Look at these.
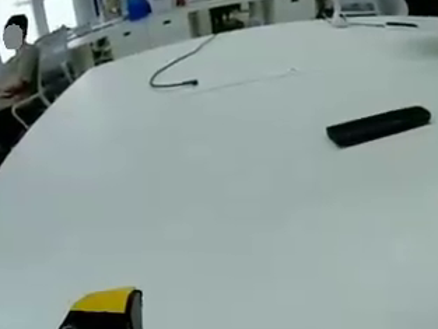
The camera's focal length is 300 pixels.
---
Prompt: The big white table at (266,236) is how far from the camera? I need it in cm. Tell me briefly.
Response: 25.6 centimeters or so.

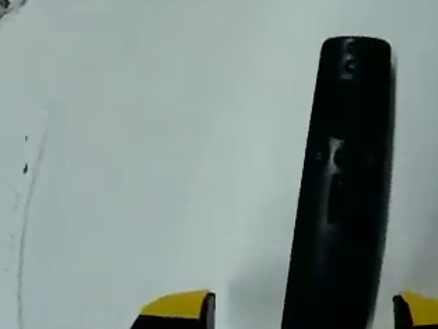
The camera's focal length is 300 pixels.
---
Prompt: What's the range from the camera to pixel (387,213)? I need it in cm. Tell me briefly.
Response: Depth: 12.0 centimeters.

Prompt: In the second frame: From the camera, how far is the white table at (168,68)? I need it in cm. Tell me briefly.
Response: About 19.8 centimeters from the camera.

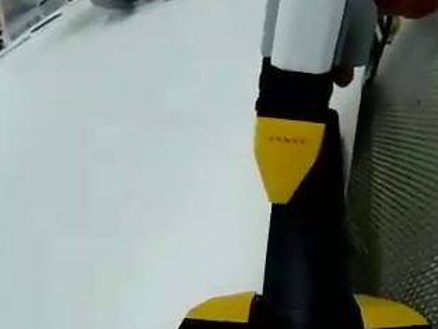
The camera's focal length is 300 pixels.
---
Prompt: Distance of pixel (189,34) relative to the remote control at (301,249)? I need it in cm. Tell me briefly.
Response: roughly 33.3 centimeters

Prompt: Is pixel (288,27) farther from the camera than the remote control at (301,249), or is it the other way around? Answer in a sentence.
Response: That's the remote control at (301,249).

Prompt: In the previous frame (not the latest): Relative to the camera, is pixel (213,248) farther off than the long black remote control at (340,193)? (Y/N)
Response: Y

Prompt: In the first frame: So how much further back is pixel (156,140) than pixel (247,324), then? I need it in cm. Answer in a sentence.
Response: It's 25.4 centimeters deeper.

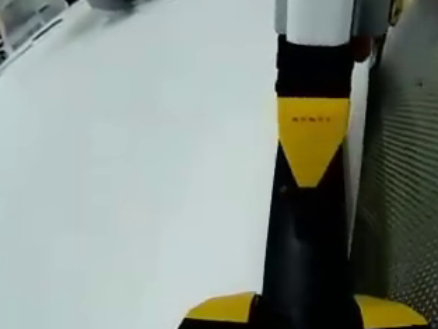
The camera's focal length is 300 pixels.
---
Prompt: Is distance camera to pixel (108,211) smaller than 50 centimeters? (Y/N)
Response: Y

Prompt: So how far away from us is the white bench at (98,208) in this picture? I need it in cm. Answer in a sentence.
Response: It's about 20.7 centimeters away.

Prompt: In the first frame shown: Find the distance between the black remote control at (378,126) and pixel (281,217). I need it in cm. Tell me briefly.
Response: About 18.2 centimeters, straight-line.

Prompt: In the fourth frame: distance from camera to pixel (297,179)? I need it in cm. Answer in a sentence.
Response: The camera is 11.8 centimeters from pixel (297,179).

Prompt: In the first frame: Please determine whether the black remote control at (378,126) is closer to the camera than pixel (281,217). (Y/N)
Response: N

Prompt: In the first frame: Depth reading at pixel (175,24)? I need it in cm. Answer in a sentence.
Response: It's about 237.8 centimeters away.

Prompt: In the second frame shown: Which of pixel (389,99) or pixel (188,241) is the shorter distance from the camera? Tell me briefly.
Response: Going with pixel (389,99).

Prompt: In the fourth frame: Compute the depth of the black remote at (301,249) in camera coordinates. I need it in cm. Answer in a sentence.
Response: I'd estimate 10.7 centimeters.

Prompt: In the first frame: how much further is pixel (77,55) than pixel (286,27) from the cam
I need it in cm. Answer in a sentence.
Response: I'd say 142.0 centimeters.

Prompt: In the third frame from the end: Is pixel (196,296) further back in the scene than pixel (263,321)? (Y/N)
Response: N

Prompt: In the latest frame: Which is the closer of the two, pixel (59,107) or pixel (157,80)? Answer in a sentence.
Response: Pixel (157,80) is closest.

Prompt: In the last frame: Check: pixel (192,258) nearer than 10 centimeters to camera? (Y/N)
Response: N

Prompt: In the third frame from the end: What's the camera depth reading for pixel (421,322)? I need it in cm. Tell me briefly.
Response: Depth: 6.8 centimeters.

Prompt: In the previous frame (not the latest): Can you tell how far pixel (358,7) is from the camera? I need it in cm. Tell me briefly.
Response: 8.1 centimeters from the camera.

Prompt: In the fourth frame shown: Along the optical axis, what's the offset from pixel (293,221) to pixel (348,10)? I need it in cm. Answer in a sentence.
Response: That's about -4.3 centimeters.

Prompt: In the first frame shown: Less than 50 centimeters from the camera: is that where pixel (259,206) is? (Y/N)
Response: Y

